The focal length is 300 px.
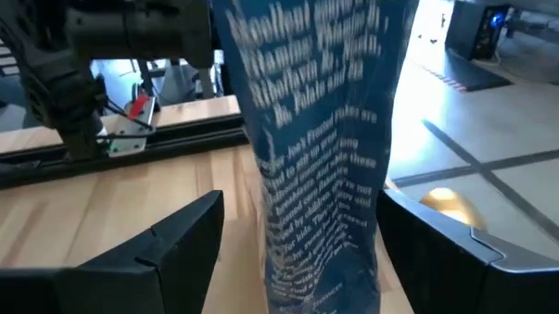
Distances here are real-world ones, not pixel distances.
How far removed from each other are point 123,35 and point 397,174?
1606 mm

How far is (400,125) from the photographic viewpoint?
205.5 centimetres

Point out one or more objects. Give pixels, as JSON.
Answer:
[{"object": "blue cereal carton", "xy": [319, 148]}]

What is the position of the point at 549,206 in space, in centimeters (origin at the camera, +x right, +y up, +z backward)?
(126.2, -23.0, -139.1)

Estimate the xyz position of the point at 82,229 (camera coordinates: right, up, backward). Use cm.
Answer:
(-23.5, -8.6, -35.9)

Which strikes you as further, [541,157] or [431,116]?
[431,116]

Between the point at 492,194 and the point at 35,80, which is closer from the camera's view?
the point at 35,80

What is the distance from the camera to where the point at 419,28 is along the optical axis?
367.8 centimetres

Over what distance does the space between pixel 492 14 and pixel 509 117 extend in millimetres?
1204

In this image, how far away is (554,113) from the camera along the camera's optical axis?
200.4 cm

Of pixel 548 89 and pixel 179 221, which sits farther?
pixel 548 89

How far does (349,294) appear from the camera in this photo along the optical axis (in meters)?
0.140

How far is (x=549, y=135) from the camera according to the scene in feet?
5.957

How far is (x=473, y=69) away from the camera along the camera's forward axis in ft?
8.802

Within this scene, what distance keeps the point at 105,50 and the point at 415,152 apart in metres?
1.800

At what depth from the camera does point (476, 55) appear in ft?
9.270

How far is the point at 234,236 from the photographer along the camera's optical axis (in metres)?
0.338

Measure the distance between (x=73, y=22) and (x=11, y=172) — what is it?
0.969 feet
